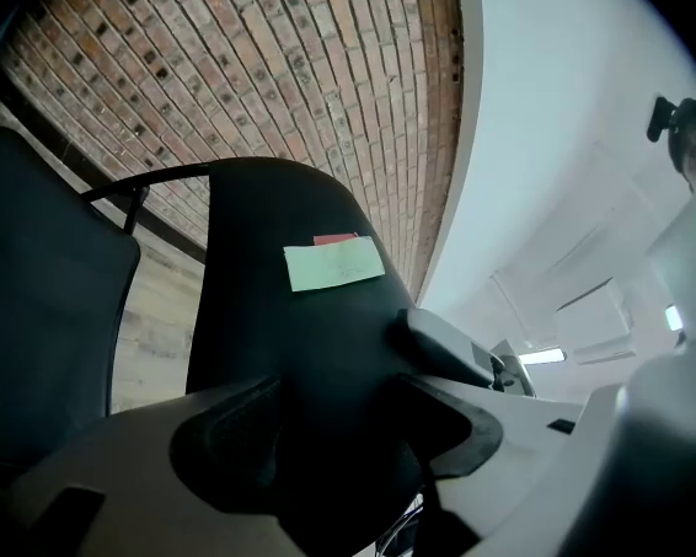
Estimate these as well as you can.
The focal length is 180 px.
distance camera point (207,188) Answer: 558 mm.
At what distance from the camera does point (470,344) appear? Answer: 111 mm.
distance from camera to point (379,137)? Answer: 631 mm.
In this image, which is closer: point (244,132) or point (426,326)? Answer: Point (426,326).
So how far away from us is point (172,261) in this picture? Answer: 633 mm.
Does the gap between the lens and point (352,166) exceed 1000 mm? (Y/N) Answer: N.
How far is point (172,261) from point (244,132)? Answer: 618 mm.
